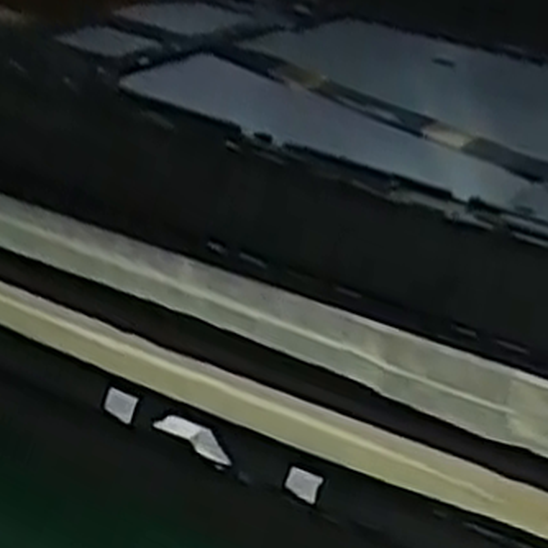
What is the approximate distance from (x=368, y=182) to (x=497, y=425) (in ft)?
0.23

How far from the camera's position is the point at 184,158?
0.33 metres

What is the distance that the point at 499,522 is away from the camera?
0.30 m

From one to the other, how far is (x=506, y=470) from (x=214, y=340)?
0.10 metres

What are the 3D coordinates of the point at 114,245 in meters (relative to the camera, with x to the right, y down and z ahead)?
(-0.047, -0.008, 0.349)

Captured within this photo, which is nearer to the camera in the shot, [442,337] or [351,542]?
[442,337]

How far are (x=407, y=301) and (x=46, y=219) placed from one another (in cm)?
12.6

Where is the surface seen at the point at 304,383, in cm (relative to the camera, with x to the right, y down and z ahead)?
(0.8, 3.0, 32.2)

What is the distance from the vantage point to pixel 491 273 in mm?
280

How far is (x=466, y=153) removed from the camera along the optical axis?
32.2cm

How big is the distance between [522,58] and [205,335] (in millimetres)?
163

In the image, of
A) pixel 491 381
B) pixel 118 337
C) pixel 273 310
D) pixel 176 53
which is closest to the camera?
pixel 491 381

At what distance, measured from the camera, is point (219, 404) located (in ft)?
1.11

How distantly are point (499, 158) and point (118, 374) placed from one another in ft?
0.44

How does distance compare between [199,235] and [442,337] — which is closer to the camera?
[442,337]

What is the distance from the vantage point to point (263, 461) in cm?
34.0

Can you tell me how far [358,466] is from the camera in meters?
0.32

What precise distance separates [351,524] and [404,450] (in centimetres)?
3.4

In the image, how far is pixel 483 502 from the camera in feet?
0.98

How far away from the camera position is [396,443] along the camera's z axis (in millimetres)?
309

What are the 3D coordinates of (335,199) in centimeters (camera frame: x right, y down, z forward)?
(1.6, -1.9, 30.2)

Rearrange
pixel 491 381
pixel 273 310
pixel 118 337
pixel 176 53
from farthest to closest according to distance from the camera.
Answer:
pixel 176 53 → pixel 118 337 → pixel 273 310 → pixel 491 381

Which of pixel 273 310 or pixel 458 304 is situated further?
pixel 273 310
